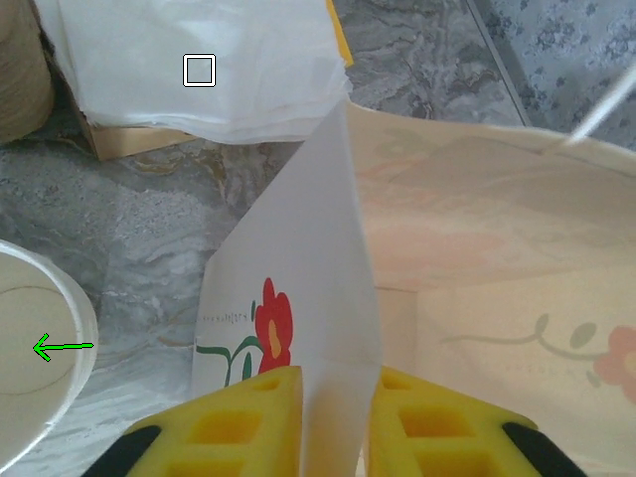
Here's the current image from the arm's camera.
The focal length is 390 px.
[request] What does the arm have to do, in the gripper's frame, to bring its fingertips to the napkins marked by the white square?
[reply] Head 9.8 cm to the left, 6.1 cm up and 25.0 cm forward.
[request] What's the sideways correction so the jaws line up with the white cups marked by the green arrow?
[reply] Close to 17.1 cm to the left.
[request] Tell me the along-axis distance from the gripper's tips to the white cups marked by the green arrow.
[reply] Estimated 10.6 cm.
